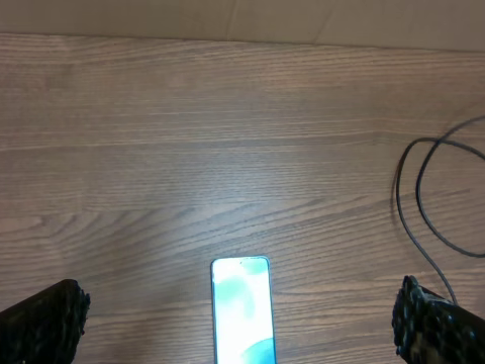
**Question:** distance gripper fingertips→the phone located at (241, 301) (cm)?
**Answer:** It measures 34.8 centimetres.

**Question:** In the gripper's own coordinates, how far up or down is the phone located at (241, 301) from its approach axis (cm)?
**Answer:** Move 25.1 centimetres down.

